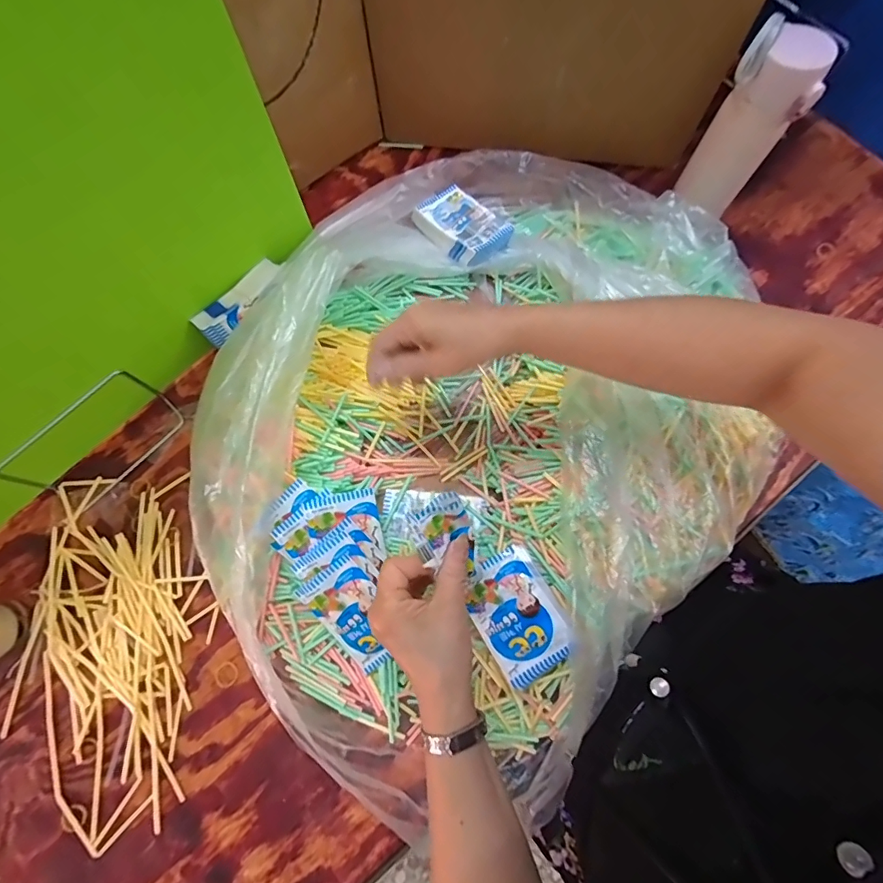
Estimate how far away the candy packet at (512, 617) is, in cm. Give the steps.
Edge pixels: (484, 562), (551, 670)
Actual size: about 11.6 cm
Size in pixels = sqrt((551 - 484)^2 + (670 - 562)^2) = 127 px
Focal length: about 470 px
Depth = focal length * actual size / size in pixels = 470 * 11.6 / 127 = 42.9 cm
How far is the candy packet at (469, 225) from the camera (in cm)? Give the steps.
Edge pixels: (423, 200), (499, 252)
Actual size: about 11.0 cm
Size in pixels = sqrt((499 - 423)^2 + (252 - 200)^2) = 92 px
Depth = focal length * actual size / size in pixels = 470 * 11.0 / 92 = 56.2 cm
